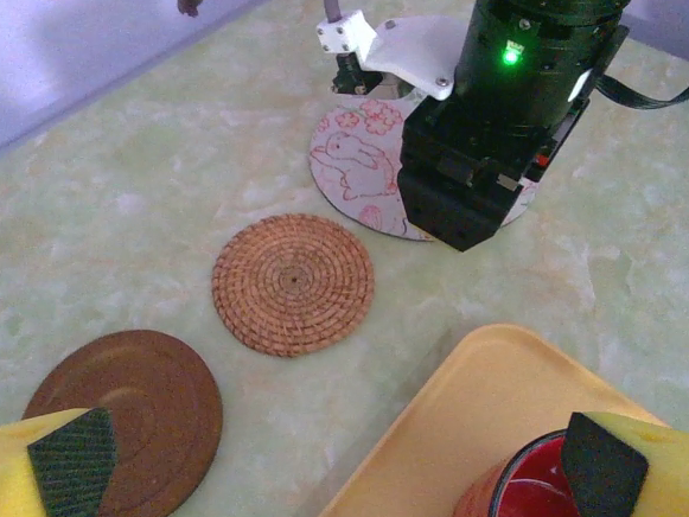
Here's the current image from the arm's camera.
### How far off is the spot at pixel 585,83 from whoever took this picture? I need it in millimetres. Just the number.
214

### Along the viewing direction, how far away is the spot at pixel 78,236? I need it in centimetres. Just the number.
32.7

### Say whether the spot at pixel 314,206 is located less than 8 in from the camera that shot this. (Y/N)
N

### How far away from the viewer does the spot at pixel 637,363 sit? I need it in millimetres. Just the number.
291

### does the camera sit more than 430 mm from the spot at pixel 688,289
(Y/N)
N

